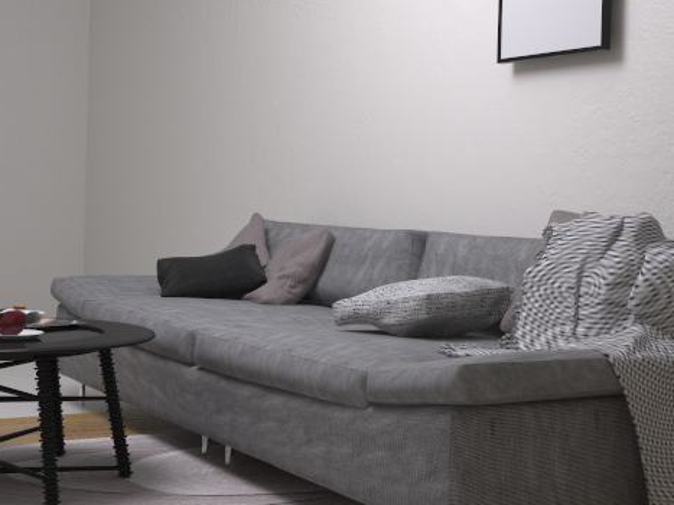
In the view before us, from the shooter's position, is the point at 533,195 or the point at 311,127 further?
the point at 311,127

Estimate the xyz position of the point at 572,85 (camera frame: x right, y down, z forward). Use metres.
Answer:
(0.79, -0.56, 4.22)

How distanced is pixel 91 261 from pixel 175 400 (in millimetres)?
4608

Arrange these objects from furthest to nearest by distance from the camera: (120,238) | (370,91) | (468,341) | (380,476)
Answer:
(120,238), (370,91), (468,341), (380,476)

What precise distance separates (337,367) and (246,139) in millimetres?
3395

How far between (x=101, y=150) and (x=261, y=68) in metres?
2.44

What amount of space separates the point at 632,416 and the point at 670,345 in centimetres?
24

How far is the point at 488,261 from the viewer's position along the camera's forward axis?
13.3 feet

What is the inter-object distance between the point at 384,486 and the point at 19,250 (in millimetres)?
6004

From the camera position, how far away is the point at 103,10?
27.8 feet

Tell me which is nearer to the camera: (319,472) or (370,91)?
(319,472)

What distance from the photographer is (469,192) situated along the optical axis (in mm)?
4746

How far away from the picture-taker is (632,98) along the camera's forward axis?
3.95m

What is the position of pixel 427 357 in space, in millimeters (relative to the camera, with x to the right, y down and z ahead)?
(234, 268, 3278)

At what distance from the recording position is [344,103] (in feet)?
18.4

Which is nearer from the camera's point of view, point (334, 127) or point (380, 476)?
point (380, 476)

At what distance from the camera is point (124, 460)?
382 cm

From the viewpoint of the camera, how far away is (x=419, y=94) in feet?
16.6

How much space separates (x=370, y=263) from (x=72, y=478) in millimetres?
1359

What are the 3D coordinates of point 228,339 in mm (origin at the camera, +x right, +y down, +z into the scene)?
(-320, 259, 3849)

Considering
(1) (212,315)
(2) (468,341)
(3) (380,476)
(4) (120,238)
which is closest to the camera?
(3) (380,476)

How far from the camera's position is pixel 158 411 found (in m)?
4.33

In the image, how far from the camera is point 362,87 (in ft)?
17.9
